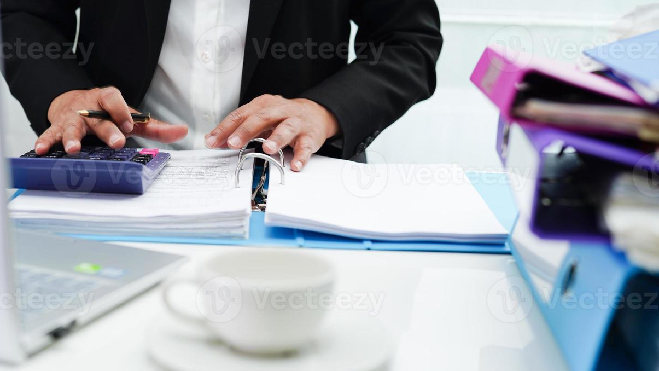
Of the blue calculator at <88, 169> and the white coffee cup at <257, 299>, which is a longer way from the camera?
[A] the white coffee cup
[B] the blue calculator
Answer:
[B] the blue calculator
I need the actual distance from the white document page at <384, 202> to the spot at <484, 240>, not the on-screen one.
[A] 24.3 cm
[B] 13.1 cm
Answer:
[B] 13.1 cm
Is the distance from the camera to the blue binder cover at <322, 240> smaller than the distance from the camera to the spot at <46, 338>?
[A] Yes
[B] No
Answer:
[B] No
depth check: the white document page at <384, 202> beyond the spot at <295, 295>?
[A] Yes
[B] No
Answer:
[A] Yes
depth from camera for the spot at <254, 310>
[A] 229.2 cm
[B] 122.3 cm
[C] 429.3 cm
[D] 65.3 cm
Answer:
[D] 65.3 cm
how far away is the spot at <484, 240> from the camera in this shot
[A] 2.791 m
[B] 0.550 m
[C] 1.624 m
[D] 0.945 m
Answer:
[D] 0.945 m
